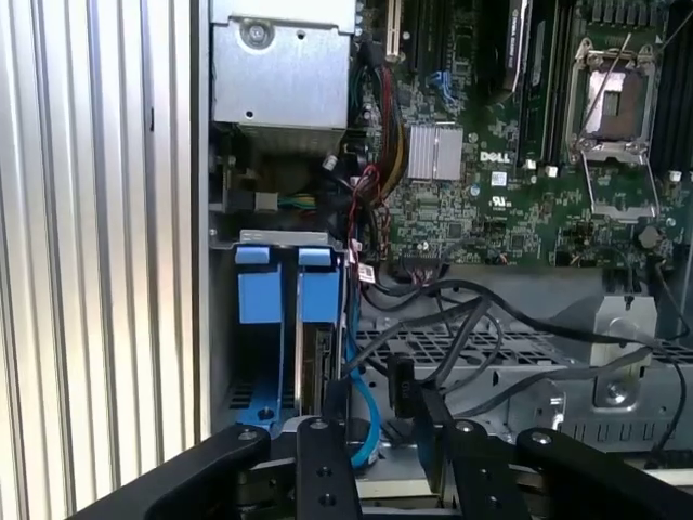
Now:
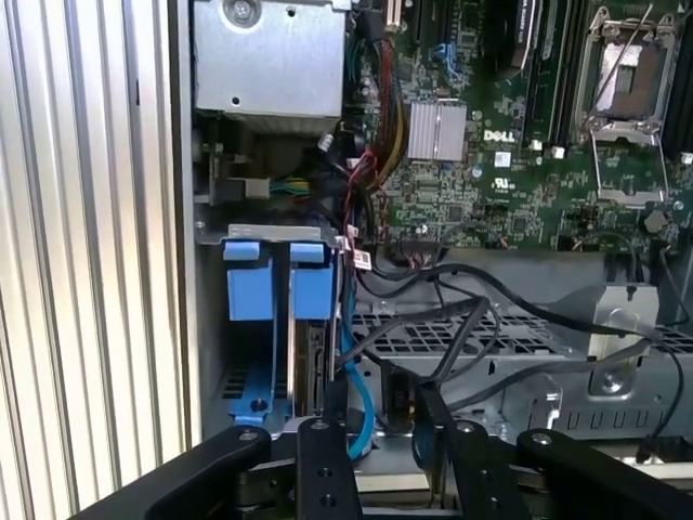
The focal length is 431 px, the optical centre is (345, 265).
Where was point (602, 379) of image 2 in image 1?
[606, 390]
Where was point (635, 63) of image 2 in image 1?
[619, 88]
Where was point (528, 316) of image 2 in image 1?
[530, 332]
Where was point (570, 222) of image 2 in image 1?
[566, 238]
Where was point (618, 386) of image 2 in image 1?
[623, 397]
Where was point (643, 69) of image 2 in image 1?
[627, 94]
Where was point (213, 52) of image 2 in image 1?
[230, 71]
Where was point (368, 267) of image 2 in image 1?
[372, 280]
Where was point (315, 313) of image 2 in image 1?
[322, 316]
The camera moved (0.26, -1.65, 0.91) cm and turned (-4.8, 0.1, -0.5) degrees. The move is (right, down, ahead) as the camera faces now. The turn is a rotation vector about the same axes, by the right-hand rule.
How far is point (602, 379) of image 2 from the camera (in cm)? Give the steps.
Match in image 1: (606, 390)
Lens distortion: small
With the camera's turn undone = (606, 390) rotated by (4.8, -0.1, 0.5) degrees = (599, 354)
Parallax in y = 354 - 379 = -25 px
Pixels from centre = 354 - 265 = 89 px
Depth = (focal length * move down - pixels from centre * move ahead) / parallax = (431 * (-1.65) - 89 * 0.91) / (-25) = (-711.15 - 80.99) / (-25) = -792.14 / (-25) = 31.7 cm
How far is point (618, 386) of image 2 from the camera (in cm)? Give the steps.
Match in image 1: (623, 397)
Lens distortion: small
With the camera's turn undone = (623, 397) rotated by (4.8, -0.1, 0.5) degrees = (615, 361)
Parallax in y = 361 - 386 = -25 px
Pixels from centre = 361 - 265 = 96 px
Depth = (focal length * move down - pixels from centre * move ahead) / parallax = (431 * (-1.65) - 96 * 0.91) / (-25) = (-711.15 - 87.36) / (-25) = -798.51 / (-25) = 31.9 cm
